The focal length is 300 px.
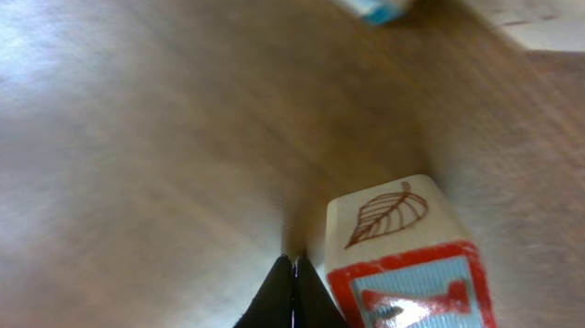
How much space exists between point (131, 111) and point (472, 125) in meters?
0.09

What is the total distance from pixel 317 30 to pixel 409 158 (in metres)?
0.04

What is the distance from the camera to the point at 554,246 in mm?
86

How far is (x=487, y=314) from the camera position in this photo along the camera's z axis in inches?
2.60

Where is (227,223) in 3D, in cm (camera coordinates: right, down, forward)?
(-2.1, 1.9, 9.8)

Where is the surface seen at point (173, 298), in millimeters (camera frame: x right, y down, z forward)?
(-45, 51, 113)

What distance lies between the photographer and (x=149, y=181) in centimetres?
9.6

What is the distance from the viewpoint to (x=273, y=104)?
82 millimetres

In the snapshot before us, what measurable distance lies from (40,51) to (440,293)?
0.400ft

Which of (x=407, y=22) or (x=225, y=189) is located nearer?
(x=407, y=22)

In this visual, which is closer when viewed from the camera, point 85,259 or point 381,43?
point 381,43

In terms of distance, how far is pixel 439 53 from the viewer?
0.07 m

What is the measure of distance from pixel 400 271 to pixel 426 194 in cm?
2.3

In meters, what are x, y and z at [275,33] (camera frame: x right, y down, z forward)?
(-0.004, -0.033, 0.075)

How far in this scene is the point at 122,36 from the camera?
8.0 centimetres

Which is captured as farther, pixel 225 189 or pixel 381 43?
pixel 225 189

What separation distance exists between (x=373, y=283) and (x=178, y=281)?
7.6 centimetres

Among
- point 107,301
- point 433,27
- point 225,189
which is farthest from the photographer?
point 107,301

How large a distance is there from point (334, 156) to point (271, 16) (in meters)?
0.04

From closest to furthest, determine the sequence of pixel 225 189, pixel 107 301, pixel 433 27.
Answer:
pixel 433 27 → pixel 225 189 → pixel 107 301

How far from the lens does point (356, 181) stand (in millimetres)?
87

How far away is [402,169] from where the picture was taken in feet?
0.28

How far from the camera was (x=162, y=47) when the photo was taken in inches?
3.16
